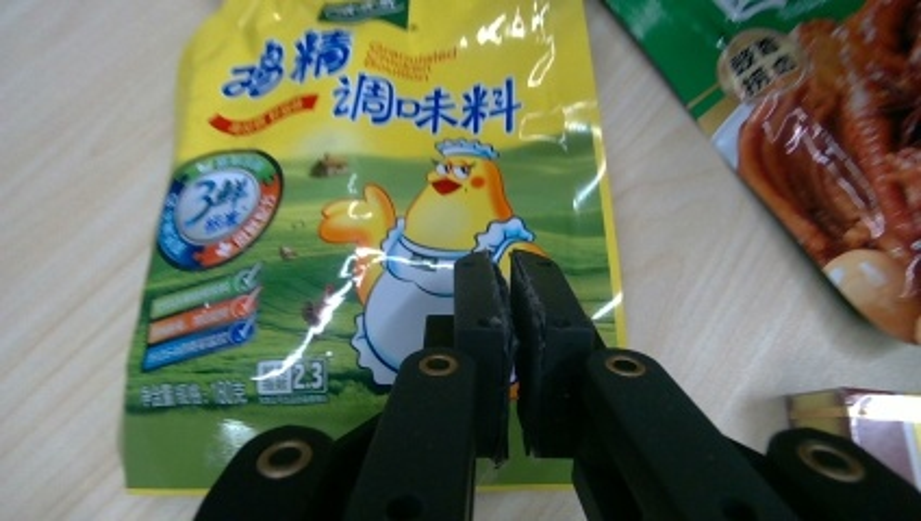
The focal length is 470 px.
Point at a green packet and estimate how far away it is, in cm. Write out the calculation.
Pixel: (392, 146)
Endpoints: (157, 246), (615, 246)
Size in the image = 615 − 157 = 458 px
Actual size ≈ 13.1 cm
Distance = focal length × actual size ÷ size in the image = 470 × 13.1 ÷ 458 = 13.4 cm
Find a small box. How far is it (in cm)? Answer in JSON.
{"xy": [874, 417], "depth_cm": 9.7}
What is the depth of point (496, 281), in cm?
9.2
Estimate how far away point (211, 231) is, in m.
0.133
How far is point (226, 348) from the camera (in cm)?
12.0
